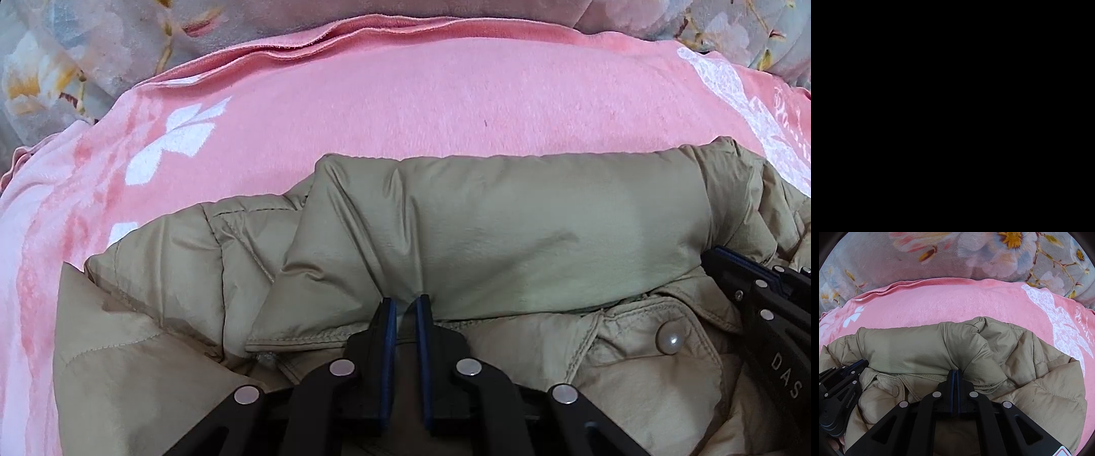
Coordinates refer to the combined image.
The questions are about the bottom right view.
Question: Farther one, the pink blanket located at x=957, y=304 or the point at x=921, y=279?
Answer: point at x=921, y=279

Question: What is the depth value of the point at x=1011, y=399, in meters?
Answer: 0.077

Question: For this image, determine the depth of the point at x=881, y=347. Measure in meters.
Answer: 0.108

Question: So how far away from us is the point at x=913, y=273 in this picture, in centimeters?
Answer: 21.2

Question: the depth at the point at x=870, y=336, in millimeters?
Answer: 119

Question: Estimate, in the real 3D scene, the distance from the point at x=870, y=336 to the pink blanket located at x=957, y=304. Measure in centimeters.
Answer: 15.2

